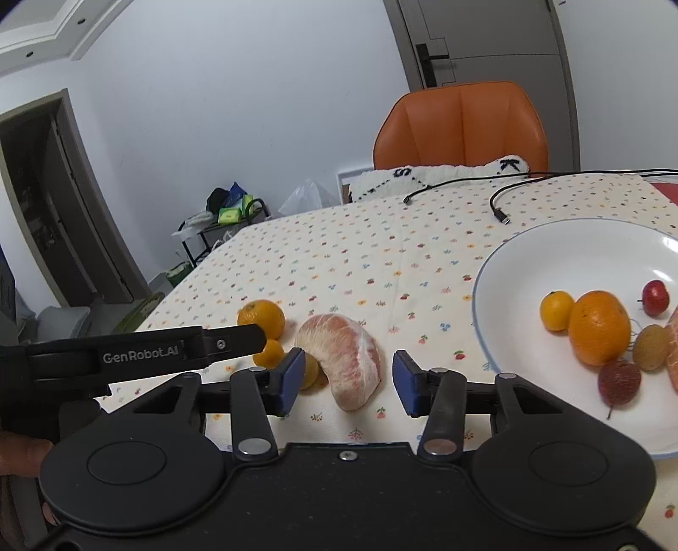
The image puts the point at [129, 245] at a depth of 221.9 cm.
The distance separating the point at [548, 339] and the point at [559, 96] is roughly 169.5 cm.
The point at [565, 343] appears at a camera distance of 16.1 cm.
Looking through the camera, the point at [559, 96] is about 115.6 cm away.
